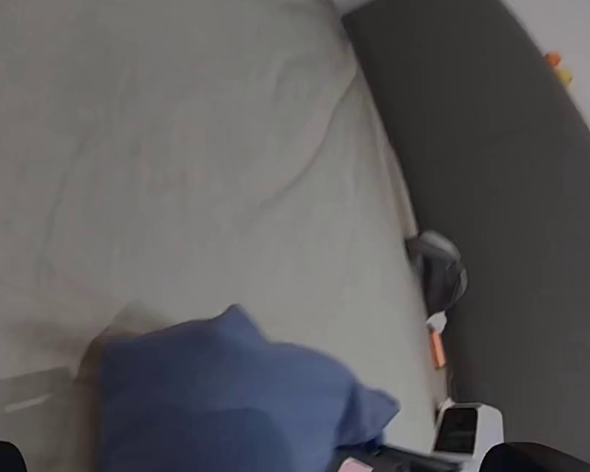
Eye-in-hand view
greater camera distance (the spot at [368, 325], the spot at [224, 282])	the spot at [368, 325]
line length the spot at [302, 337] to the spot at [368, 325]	165 mm
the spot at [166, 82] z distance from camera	247 mm
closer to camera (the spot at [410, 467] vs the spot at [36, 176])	the spot at [36, 176]
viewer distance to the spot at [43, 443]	111 mm
